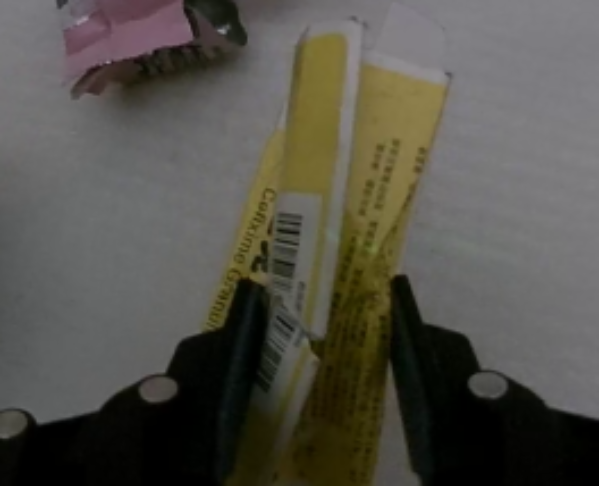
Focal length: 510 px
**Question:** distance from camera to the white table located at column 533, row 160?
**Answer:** 19.7 cm.

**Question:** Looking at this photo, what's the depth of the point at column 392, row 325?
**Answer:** 10.5 cm.

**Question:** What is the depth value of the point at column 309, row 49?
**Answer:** 9.7 cm.

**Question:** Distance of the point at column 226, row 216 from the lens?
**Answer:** 21.5 cm.

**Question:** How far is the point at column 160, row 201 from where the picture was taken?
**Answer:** 22.2 cm.

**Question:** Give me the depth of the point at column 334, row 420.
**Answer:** 11.0 cm.

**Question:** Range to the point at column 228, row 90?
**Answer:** 22.7 cm.

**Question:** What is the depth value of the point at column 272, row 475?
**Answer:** 10.3 cm.

